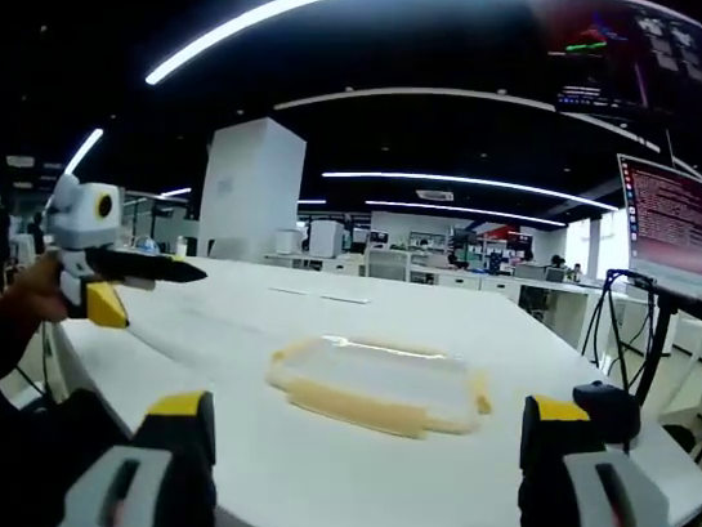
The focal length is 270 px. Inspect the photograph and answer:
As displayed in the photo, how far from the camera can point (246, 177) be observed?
329.5cm

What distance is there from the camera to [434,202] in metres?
4.990

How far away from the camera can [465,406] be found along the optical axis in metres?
0.206

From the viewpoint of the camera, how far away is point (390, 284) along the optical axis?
1095 millimetres

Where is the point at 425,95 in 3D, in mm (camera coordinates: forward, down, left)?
(2697, -2002, -851)

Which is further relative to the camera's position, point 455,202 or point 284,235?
point 455,202

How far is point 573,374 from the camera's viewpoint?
0.823ft

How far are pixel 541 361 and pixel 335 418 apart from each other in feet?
1.039

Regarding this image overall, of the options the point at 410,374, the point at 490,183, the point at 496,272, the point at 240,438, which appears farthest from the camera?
the point at 490,183

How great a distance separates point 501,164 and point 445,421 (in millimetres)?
4865

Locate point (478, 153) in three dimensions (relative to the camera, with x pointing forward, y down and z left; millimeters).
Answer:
(3830, -1817, -2041)

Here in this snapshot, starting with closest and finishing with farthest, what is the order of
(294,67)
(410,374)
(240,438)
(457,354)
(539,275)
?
(240,438) → (410,374) → (457,354) → (294,67) → (539,275)

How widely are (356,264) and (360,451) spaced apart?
2597 mm

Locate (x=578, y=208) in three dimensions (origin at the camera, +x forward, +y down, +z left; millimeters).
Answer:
(4320, -1325, -4950)

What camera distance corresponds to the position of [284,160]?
3713 mm

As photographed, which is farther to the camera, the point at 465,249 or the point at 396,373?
the point at 465,249

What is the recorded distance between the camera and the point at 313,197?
5.592 metres

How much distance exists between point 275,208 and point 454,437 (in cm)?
376.3

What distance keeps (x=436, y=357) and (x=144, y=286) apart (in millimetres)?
365

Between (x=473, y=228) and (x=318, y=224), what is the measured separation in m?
3.401

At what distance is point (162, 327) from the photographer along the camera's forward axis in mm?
328

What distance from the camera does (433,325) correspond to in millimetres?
503

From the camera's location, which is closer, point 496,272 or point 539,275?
point 496,272
